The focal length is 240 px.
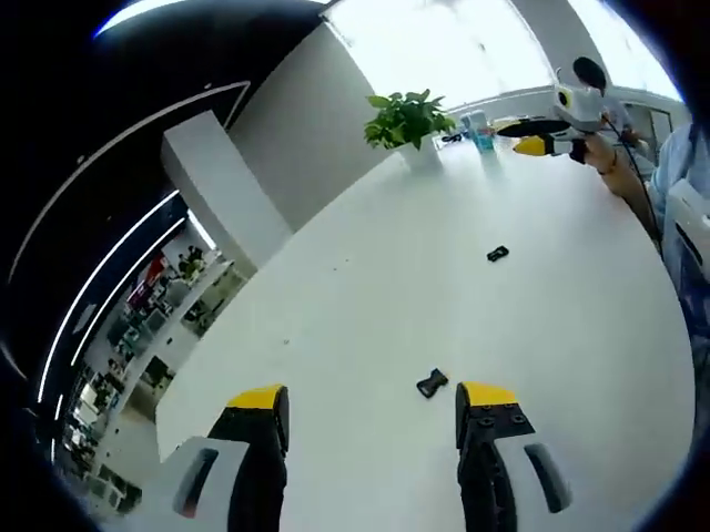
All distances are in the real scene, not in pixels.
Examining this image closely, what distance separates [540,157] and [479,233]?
409 millimetres

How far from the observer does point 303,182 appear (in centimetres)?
279.8

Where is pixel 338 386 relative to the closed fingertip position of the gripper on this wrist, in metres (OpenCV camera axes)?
(-0.032, 0.088, 0.154)

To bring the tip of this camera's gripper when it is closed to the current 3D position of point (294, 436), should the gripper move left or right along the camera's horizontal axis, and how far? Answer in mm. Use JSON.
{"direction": "left", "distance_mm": 89}

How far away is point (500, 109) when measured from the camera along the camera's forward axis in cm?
122.7

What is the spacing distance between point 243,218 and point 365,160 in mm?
1490

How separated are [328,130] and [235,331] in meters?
2.38

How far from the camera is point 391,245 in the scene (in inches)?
19.55

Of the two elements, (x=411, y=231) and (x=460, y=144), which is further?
(x=460, y=144)

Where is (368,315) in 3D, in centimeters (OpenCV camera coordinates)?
(0.5, 5.6, 36.0)

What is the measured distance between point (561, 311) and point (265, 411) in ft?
0.91

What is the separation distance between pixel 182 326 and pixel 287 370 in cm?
194.9

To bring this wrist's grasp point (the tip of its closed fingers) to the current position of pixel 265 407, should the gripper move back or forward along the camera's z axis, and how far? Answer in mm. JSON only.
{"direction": "back", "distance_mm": 40}

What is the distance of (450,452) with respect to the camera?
0.15 metres

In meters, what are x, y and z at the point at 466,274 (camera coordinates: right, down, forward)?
(0.145, -0.007, 0.315)

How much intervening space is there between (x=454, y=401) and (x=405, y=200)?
1.974 ft

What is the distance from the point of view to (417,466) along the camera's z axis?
157mm

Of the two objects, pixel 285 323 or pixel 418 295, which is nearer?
pixel 418 295

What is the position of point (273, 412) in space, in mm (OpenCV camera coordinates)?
(-39, 56, 81)

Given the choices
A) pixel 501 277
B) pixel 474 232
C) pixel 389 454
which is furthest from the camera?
pixel 474 232

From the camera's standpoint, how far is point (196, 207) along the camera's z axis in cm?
217.0

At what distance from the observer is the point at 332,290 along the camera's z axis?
0.47 meters

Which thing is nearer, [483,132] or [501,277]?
[501,277]

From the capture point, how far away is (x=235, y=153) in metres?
2.15

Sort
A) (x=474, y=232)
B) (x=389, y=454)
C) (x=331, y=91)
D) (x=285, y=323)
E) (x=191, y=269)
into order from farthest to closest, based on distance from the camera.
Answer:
1. (x=191, y=269)
2. (x=331, y=91)
3. (x=285, y=323)
4. (x=474, y=232)
5. (x=389, y=454)

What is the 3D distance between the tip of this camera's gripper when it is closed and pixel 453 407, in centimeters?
12.9

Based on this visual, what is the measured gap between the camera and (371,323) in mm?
344
